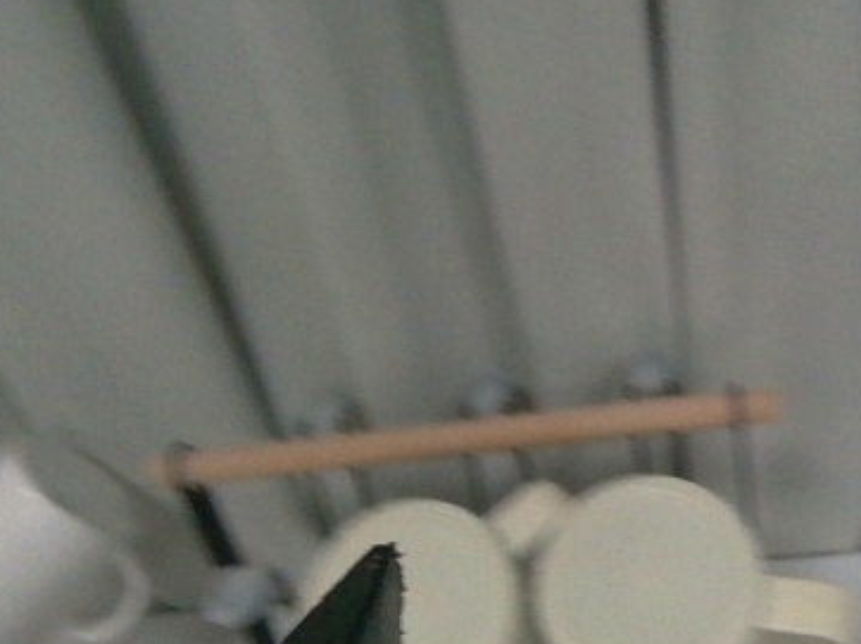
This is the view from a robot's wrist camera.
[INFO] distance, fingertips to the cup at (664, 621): 21.0 cm
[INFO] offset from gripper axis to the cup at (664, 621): 2.0 cm to the right and 15.6 cm down
